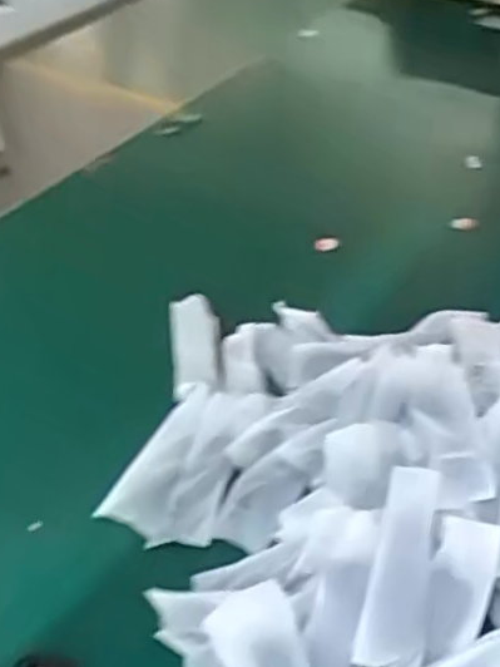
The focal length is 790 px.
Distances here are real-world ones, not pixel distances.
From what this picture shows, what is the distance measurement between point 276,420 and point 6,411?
1.331 feet

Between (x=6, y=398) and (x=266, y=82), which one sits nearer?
(x=6, y=398)

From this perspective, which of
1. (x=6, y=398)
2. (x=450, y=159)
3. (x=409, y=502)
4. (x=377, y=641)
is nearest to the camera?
(x=377, y=641)

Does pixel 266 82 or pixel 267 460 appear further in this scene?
pixel 266 82

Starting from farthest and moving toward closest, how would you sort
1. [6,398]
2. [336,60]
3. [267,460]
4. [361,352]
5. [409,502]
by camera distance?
[336,60]
[6,398]
[361,352]
[267,460]
[409,502]

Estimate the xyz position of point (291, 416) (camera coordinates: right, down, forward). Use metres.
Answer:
(0.037, 0.076, 0.716)

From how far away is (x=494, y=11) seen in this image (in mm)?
1533

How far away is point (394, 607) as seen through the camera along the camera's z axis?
0.51m

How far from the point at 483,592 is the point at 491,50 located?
115.9 centimetres

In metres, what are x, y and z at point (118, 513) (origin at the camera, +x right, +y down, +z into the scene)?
(-0.116, 0.159, 0.698)

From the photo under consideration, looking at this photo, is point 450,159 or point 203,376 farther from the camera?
point 450,159

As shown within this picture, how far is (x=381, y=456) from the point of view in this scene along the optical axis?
653 mm

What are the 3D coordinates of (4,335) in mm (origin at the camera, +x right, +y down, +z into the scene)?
(-284, 5, 958)

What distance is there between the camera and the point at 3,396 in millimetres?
970

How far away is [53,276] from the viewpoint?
0.95 metres

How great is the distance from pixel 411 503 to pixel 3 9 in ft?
1.35

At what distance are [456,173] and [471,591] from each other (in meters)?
0.97

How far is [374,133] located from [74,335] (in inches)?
25.85

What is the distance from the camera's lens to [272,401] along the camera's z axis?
0.76 metres

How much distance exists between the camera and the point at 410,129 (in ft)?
4.36

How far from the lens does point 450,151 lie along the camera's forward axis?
1.34 metres

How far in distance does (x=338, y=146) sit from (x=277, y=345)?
68.4 cm

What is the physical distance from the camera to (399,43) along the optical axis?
1.48 metres
